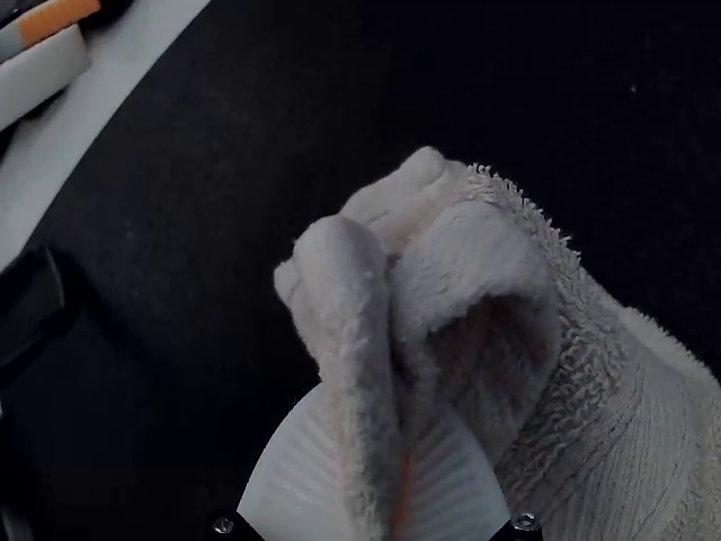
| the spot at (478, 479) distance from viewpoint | 0.112 metres |
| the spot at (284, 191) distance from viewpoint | 0.295 metres |
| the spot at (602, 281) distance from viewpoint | 0.197 metres |
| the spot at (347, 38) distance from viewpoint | 0.310 metres |
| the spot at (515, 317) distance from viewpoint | 0.141 metres |
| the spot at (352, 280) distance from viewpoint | 0.125 metres |
